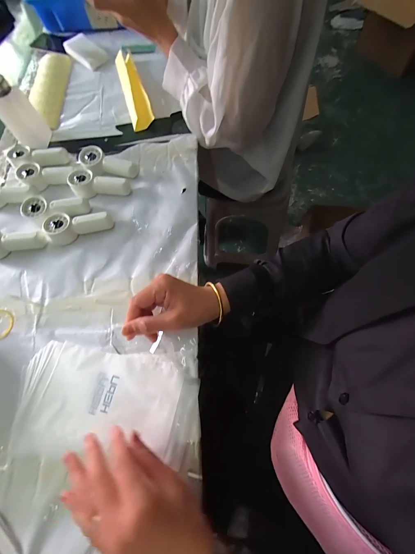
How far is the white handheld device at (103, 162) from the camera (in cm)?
49.2
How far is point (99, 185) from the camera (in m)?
0.460
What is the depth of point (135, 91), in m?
0.572
